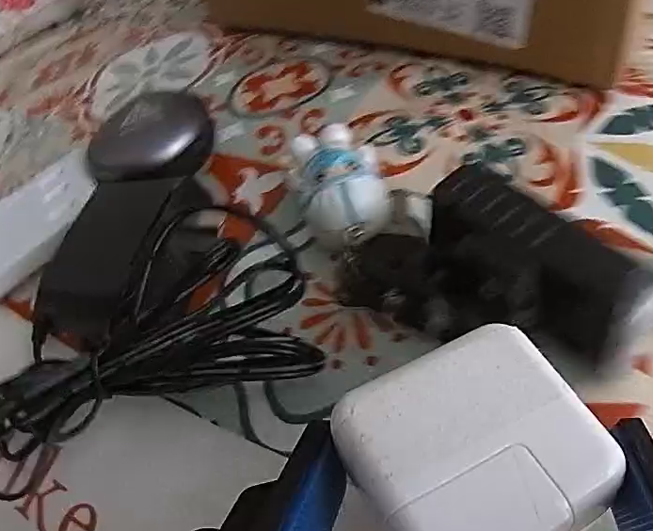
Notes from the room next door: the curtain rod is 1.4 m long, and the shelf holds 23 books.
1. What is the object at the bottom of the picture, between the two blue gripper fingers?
It is a white, rounded-square power adapter.
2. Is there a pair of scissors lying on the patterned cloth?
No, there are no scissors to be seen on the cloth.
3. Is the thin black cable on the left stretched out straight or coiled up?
Coiled up in loops
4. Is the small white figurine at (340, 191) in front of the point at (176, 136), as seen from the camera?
Yes.
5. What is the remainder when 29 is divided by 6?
The remainder is 5
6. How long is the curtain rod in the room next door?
The curtain rod is 1.4 m long.
